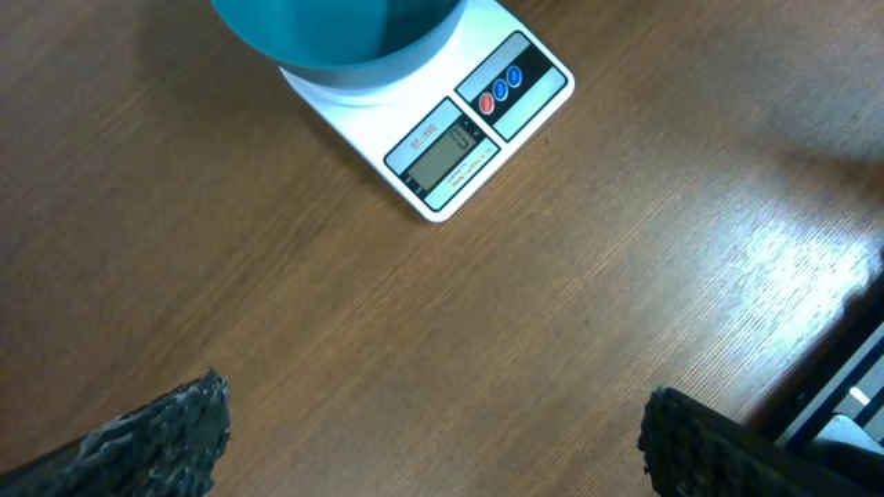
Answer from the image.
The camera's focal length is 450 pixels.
Give me the in-plane correction for aiming the gripper at the scale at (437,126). No need to be exact. Don't use digits.
left zero centimetres; up one centimetre
What forward distance along the gripper's axis separates the fingertips from the scale? No need to be exact. Don't use digits.
twenty-six centimetres
